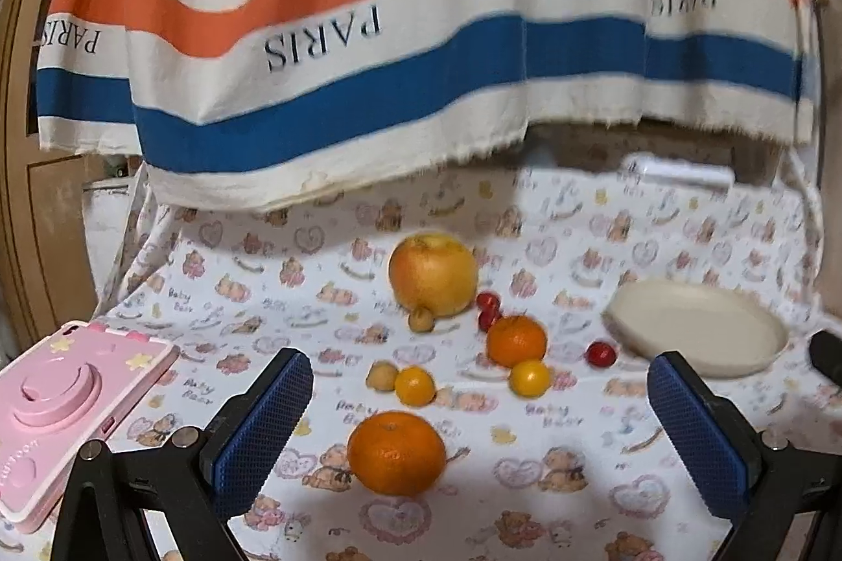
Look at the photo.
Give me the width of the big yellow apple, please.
approximately 8.6 cm
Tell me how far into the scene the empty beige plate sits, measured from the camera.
approximately 36.0 cm
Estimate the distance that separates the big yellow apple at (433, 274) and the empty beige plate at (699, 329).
approximately 27.8 cm
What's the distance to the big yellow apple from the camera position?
approximately 36.0 cm
